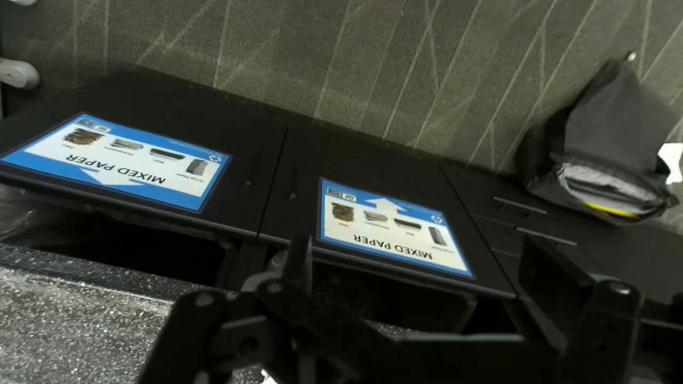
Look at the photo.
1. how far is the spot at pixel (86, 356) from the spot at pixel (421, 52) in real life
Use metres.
approximately 1.045 metres
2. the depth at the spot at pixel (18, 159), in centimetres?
approximately 57.4 centimetres
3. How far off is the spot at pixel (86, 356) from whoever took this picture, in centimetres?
approximately 46.1 centimetres
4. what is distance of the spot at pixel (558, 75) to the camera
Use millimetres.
approximately 1179 millimetres
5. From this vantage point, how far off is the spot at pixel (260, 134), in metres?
approximately 0.947 metres
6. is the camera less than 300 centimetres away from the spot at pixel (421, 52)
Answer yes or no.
yes
